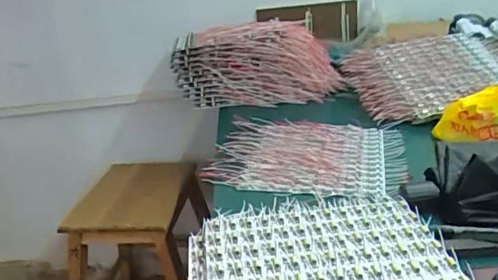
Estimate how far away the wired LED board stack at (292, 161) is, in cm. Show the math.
Opposite edges: (202, 168), (407, 182)
Real span: about 39.5 cm
Apparent span = sqrt((407 - 202)^2 + (182 - 168)^2) = 205 px
Focal length: about 470 px
Depth = focal length * real span / apparent span = 470 * 39.5 / 205 = 90.6 cm
